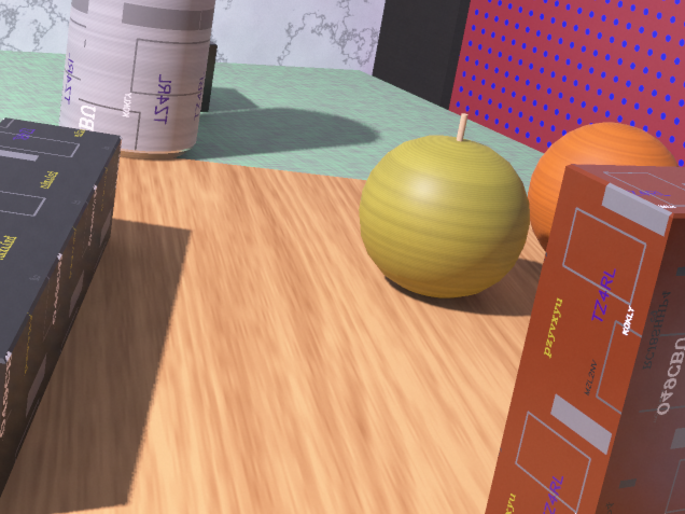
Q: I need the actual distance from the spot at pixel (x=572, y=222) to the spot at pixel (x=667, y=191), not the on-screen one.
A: About 2.3 cm, straight-line.
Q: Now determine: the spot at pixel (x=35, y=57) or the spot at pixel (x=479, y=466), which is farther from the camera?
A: The spot at pixel (x=35, y=57).
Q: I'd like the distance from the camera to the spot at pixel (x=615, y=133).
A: 52.3 cm from the camera.
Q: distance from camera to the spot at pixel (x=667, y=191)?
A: The spot at pixel (x=667, y=191) sits about 29.1 cm away.
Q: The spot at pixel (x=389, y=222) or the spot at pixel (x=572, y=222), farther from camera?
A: The spot at pixel (x=389, y=222), I'd say.
